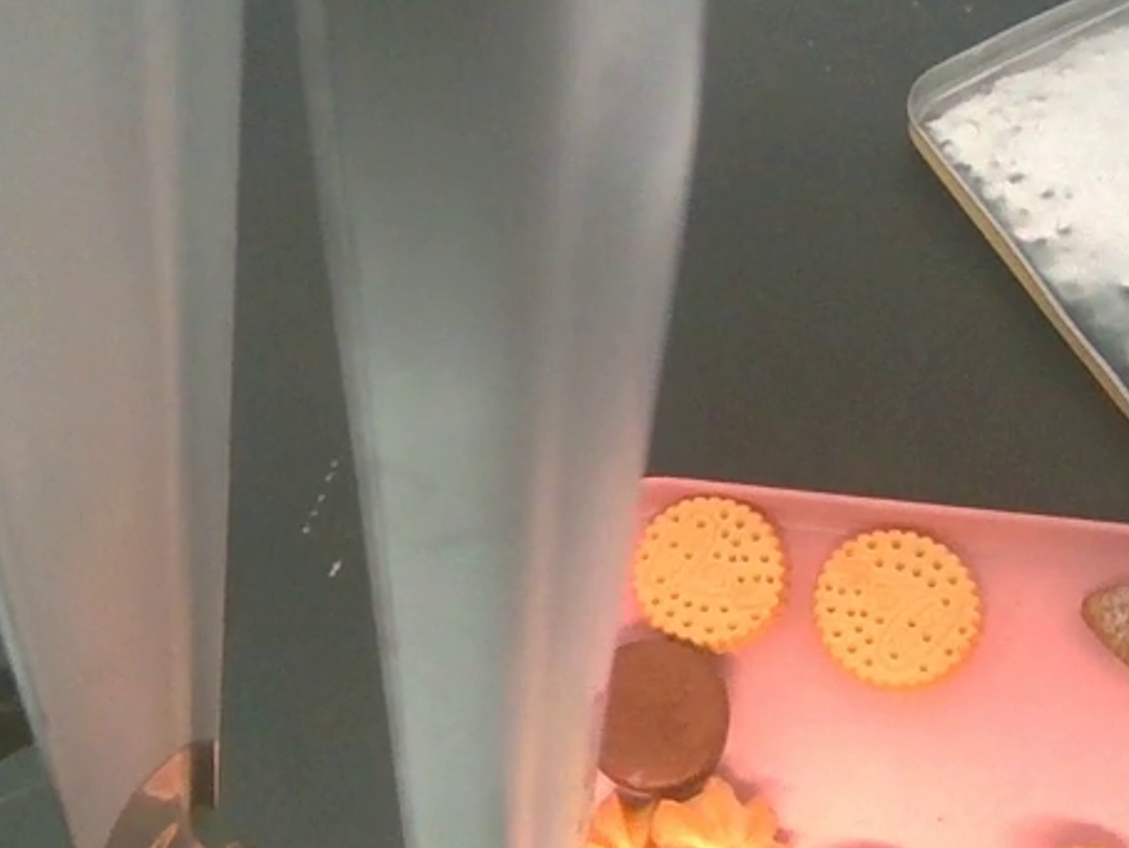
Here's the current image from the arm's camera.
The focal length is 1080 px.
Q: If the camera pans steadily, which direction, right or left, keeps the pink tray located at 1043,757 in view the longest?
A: Right
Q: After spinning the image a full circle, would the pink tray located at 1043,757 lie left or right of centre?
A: Right
